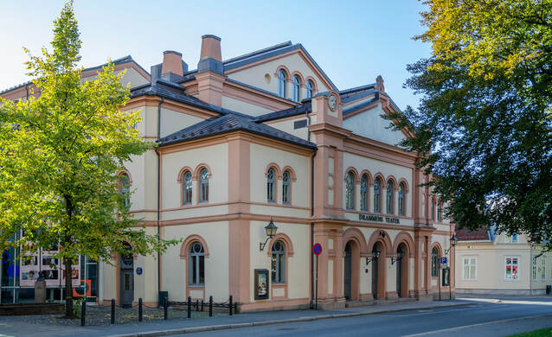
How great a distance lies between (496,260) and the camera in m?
49.9

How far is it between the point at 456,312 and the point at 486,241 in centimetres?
2431

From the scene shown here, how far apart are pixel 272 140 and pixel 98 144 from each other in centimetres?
807

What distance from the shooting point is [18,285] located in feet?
85.7

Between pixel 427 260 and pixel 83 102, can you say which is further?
pixel 427 260

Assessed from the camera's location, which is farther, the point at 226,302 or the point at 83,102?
the point at 226,302

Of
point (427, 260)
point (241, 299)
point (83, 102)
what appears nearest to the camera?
point (83, 102)

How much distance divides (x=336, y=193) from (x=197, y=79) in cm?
908

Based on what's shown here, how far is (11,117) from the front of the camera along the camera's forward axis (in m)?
18.8

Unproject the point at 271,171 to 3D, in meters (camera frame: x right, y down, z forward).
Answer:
(-0.20, 0.13, 26.23)

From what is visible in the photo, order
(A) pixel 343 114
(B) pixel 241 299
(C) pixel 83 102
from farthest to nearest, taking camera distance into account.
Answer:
(A) pixel 343 114
(B) pixel 241 299
(C) pixel 83 102

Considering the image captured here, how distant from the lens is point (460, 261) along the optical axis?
52375mm

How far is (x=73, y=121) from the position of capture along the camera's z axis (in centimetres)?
1919

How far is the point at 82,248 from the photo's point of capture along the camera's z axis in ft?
63.7

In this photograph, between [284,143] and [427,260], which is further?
[427,260]

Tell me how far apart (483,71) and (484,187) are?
14.2 feet

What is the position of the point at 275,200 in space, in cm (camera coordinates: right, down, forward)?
(-2, 137, 2605)

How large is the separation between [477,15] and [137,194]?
16024 millimetres

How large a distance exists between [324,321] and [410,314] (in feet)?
16.8

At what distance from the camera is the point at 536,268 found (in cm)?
5109

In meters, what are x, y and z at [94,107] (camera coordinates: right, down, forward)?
(-5.82, -1.96, 19.84)

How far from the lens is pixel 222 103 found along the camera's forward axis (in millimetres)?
31078

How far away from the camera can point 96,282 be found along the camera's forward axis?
28312 millimetres
